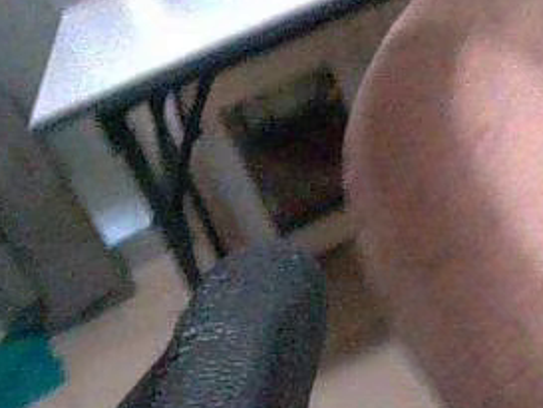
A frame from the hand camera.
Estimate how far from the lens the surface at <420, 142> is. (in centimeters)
Estimated at 55.3 centimeters.
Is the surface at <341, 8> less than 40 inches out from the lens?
yes
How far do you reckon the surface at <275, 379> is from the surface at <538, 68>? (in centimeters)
It comes to 60.2 centimeters.
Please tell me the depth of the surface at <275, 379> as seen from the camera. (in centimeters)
It's 6.9 centimeters away.
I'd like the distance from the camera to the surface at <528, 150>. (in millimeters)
It's roughly 549 millimeters from the lens.
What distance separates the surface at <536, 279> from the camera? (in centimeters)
It's roughly 46.3 centimeters from the lens.
